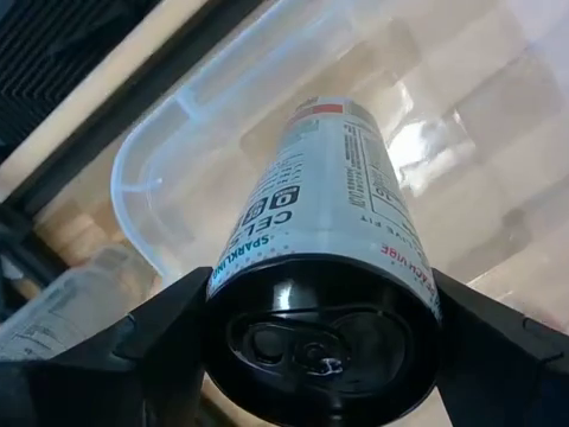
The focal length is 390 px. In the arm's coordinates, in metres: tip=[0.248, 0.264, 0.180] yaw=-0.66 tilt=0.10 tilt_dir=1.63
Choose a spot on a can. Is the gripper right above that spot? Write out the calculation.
Can: at (321, 322)
Where the gripper would land: (314, 284)
Error right in the image ≈ 0.001 m
Error up in the image ≈ 0.007 m (measured parallel to the ground, though from here the point appears below the landing spot)
Image right, in the arm's axes = (cos(yaw), sin(yaw)) = (cos(-0.66), sin(-0.66)) = (0.790, -0.613)
Image up, in the arm's axes = (-sin(yaw), cos(yaw)) = (0.613, 0.790)
Move = error right × image right + error up × image up = 0.001 × (0.790, -0.613) + 0.007 × (0.613, 0.790) = (0.005, 0.005) m
Target = tip + move = (0.248, 0.264) + (0.005, 0.005) = (0.253, 0.269) m
Length of the move = √(0.005² + 0.005²) = 0.007 m
Lined up (within 0.02 m)? 0.007 < 0.02, so yes
